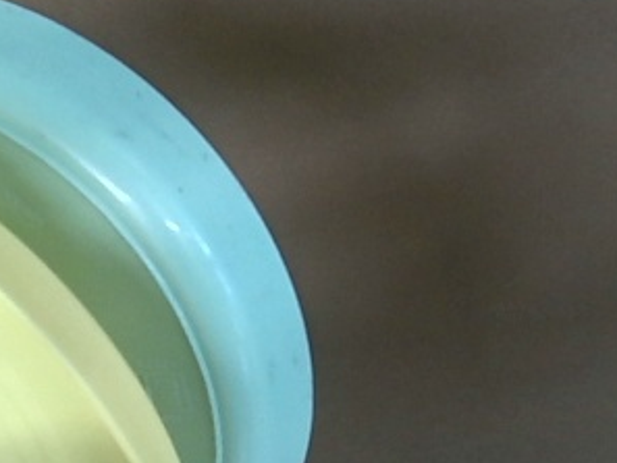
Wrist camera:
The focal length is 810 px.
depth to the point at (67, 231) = 5.4 in
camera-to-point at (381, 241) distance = 6.6 in
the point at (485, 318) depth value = 6.6 in
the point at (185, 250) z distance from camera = 5.8 in
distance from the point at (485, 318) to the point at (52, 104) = 3.7 in
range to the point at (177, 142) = 5.9 in
